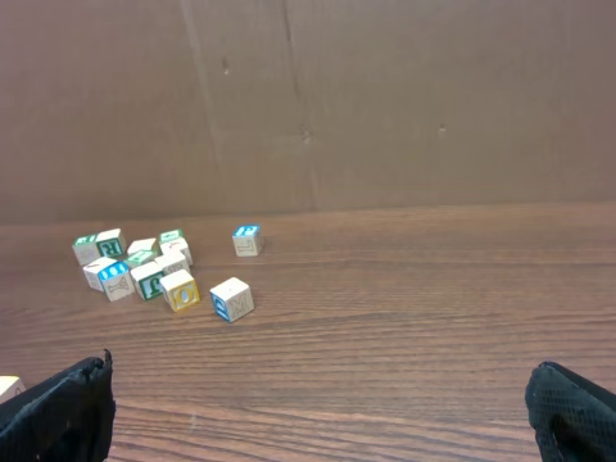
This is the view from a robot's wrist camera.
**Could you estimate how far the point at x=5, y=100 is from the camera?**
roughly 72.5 cm

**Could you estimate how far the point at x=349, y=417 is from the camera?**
roughly 30.1 cm

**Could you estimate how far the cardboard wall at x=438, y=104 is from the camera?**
roughly 54.8 cm

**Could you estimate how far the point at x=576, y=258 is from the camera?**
roughly 43.3 cm

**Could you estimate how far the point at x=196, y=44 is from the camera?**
roughly 58.8 cm

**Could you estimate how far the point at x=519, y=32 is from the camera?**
roughly 48.8 cm

